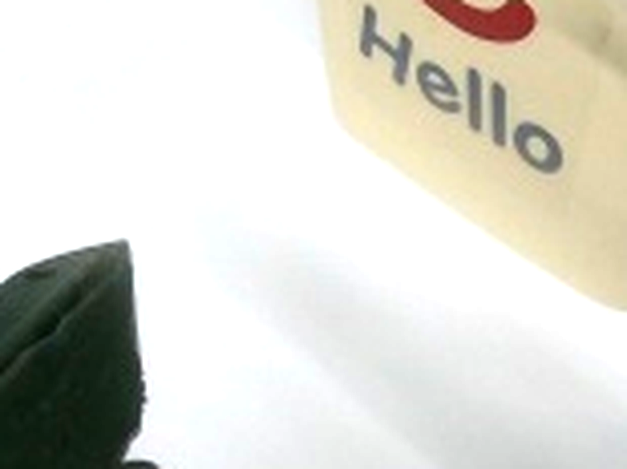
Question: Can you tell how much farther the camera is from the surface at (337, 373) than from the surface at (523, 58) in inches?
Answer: 1.4

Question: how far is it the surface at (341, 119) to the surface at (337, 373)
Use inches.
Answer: 3.5

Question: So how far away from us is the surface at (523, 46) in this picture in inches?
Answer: 7.8

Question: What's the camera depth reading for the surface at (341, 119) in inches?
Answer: 11.2

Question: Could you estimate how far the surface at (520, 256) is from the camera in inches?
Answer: 10.0

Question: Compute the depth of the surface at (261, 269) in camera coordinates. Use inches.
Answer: 10.2

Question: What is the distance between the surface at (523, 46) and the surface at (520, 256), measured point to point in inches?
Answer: 3.0

